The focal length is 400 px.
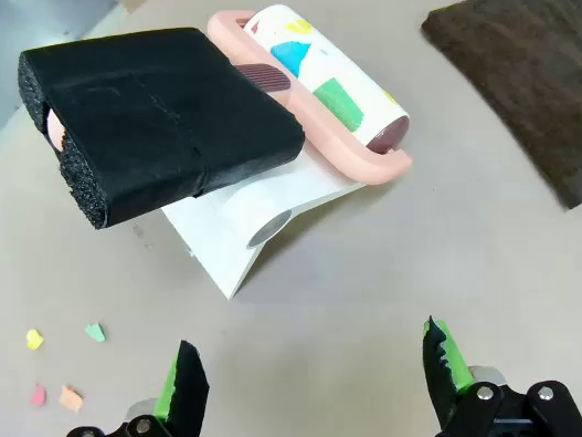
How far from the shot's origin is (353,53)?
10.15 inches

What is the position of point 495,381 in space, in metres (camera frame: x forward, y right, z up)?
(0.098, 0.059, -0.046)

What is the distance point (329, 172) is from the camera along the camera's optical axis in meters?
0.18

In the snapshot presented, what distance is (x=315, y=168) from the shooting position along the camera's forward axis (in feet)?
0.57

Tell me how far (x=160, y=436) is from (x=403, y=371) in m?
0.17

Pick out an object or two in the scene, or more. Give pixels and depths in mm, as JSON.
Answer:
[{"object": "pink-handled printed lint roller", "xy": [328, 90], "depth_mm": 189}, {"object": "black foam block", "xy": [163, 118], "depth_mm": 123}]

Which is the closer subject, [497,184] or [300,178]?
[300,178]

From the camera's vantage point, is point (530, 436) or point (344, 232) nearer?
point (530, 436)

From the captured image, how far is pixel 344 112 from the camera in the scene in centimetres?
18.5

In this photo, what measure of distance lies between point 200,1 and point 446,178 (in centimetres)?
23.1

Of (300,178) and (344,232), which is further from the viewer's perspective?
(344,232)

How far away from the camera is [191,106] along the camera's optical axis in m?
0.13

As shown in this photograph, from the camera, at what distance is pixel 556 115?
22.0cm

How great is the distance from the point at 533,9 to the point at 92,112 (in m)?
0.31

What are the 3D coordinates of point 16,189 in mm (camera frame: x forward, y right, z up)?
(284, -233, 27)

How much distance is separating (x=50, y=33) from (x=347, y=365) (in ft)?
4.53

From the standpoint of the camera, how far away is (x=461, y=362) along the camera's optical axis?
10.8cm

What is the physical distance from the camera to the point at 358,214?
0.24 m
